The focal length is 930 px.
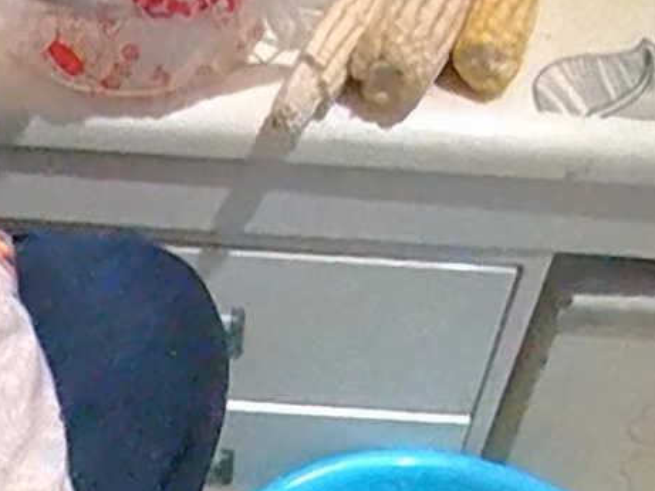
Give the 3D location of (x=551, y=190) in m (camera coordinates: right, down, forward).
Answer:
(0.137, -0.033, 0.589)

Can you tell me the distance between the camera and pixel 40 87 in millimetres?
527

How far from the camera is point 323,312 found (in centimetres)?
66.2

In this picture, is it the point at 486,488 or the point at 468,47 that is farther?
the point at 486,488

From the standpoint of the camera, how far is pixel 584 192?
0.596 metres

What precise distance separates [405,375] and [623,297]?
0.162 metres

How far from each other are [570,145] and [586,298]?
0.436 ft

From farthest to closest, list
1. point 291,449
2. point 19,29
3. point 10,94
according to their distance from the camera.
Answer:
point 291,449
point 10,94
point 19,29

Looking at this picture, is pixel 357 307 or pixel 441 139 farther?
pixel 357 307

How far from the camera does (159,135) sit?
1.768ft

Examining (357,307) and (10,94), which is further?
(357,307)

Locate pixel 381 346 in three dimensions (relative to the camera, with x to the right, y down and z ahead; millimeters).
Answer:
(39, 74, 684)

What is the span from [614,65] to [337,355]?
0.271 m

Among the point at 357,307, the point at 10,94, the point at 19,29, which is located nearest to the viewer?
the point at 19,29

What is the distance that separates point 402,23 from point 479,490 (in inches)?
15.00

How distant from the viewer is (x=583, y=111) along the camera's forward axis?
57.5cm

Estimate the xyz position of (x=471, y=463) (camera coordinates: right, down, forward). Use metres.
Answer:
(0.110, 0.168, 0.725)

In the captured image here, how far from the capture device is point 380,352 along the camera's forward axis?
68.7 centimetres

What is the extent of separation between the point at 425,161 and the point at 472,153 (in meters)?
0.028

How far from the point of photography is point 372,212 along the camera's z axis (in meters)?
0.588

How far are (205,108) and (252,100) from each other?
0.027 m

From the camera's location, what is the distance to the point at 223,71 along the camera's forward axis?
0.532 meters

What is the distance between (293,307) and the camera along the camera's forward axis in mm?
652
